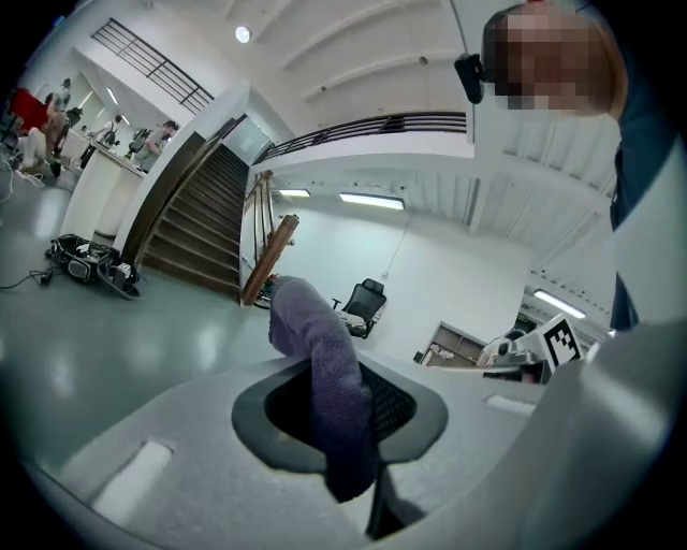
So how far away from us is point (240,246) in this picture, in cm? 235.9
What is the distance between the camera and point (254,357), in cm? 104.9
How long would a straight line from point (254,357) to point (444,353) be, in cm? 198.5
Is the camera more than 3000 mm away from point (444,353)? No.
